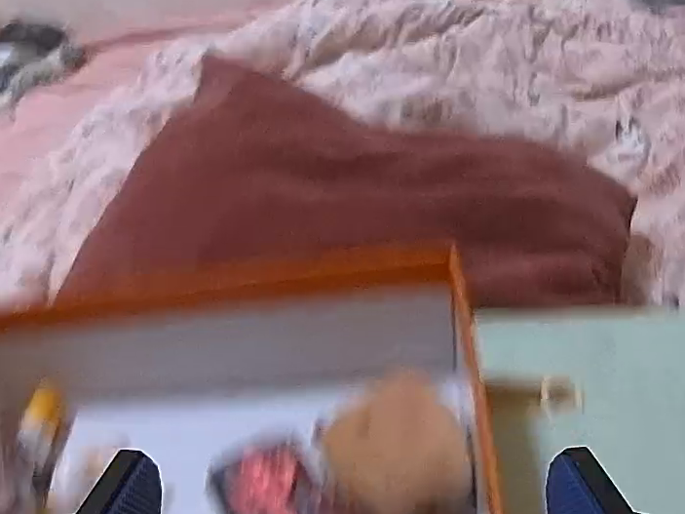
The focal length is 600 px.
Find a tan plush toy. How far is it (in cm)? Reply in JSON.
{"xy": [399, 459], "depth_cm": 20.1}
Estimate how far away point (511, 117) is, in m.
0.60
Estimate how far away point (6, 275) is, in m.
0.58
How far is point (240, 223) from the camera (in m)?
0.32
